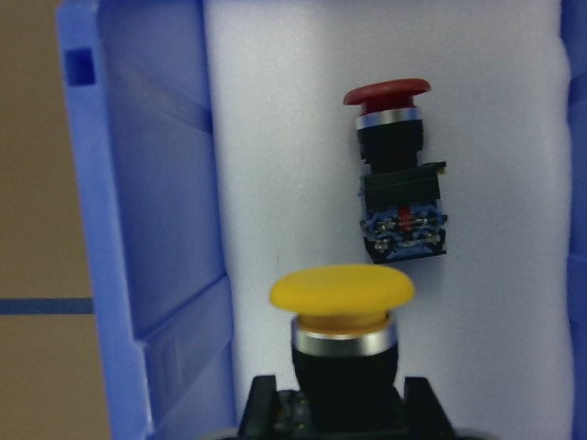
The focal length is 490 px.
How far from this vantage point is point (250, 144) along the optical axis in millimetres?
246

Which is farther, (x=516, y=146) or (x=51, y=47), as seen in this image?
(x=51, y=47)

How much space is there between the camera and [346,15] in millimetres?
239

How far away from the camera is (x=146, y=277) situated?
6.35 inches

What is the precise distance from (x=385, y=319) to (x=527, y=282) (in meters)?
0.131

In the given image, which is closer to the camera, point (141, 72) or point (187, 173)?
point (141, 72)

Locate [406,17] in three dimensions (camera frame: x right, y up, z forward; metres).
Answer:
(0.055, 0.098, 0.236)

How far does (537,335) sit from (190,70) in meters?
0.210

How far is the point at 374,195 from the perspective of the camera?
0.213 m

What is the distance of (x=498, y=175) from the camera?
0.237 metres

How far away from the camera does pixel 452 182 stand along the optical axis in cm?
24.0

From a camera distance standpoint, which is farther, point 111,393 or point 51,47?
point 51,47

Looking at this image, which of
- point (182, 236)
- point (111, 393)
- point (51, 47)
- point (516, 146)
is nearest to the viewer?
point (111, 393)

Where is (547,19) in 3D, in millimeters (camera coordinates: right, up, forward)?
(120, 95, 229)

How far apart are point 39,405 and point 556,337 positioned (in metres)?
0.295

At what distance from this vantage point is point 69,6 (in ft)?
0.462

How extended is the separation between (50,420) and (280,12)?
0.884ft

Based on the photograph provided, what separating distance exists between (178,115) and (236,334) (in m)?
0.115

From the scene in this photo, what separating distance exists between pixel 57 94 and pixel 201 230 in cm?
13.5

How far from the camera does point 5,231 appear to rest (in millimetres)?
292

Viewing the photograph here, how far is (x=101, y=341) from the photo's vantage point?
14.8 cm

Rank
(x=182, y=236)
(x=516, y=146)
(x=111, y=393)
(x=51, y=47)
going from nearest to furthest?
1. (x=111, y=393)
2. (x=182, y=236)
3. (x=516, y=146)
4. (x=51, y=47)

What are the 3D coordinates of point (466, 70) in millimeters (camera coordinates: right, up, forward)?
(84, 72, 235)
